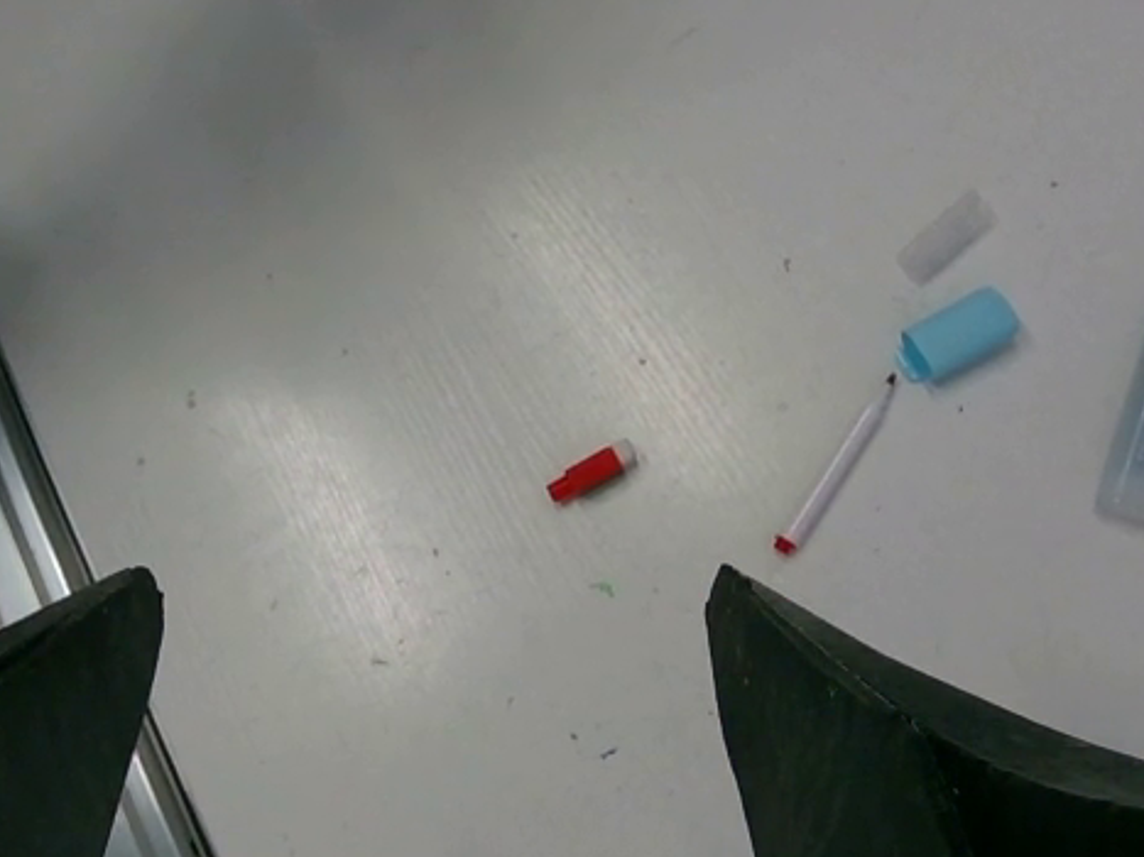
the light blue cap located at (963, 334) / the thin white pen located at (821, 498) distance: 9 cm
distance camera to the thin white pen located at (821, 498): 40 cm
